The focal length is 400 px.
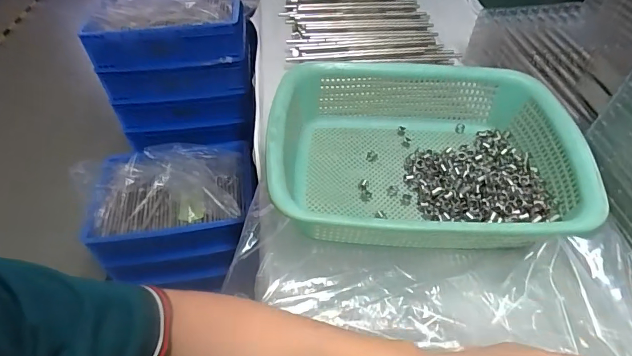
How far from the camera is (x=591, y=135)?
1.255 ft

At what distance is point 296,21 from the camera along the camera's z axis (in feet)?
2.29

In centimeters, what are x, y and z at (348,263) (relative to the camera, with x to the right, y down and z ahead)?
(3.1, 8.1, 38.0)

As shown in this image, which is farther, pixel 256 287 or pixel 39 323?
pixel 256 287

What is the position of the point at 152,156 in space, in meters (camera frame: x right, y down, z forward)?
(-0.437, -0.057, 1.075)

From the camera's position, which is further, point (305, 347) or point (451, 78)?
point (451, 78)

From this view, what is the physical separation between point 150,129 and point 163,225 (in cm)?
36.6

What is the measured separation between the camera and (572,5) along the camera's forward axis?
609 millimetres

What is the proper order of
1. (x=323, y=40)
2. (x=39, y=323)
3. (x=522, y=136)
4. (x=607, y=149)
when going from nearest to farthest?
(x=39, y=323) → (x=607, y=149) → (x=522, y=136) → (x=323, y=40)

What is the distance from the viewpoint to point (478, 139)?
1.589 ft

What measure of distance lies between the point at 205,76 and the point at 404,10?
2.035 ft

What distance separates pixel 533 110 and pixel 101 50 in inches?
40.25

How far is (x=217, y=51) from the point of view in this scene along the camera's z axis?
1.08m

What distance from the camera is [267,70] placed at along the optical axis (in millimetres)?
638

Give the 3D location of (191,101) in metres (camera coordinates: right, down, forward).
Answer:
(-0.362, -0.223, 1.172)

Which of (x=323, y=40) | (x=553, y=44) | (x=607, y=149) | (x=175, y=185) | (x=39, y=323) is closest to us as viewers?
(x=39, y=323)

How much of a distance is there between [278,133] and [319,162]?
0.08 meters

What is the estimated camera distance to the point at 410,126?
503mm

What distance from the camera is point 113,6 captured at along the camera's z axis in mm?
1032

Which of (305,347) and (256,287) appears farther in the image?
(256,287)

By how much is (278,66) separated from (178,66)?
565 mm

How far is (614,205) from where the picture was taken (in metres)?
0.36

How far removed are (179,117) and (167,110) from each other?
0.04m
